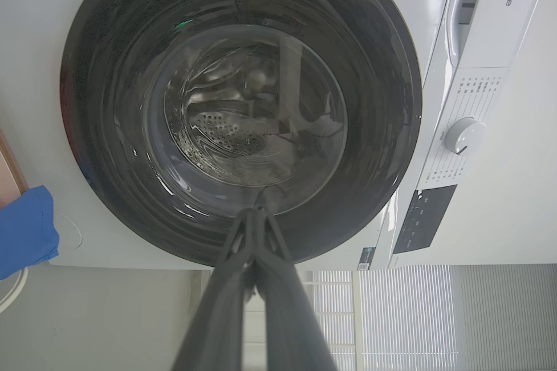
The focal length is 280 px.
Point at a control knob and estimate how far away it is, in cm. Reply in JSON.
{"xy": [464, 135], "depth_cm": 41.6}
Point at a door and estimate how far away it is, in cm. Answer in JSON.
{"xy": [102, 130], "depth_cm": 38.4}
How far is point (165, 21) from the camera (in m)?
0.32
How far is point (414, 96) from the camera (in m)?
0.35
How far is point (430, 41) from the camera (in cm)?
34.8
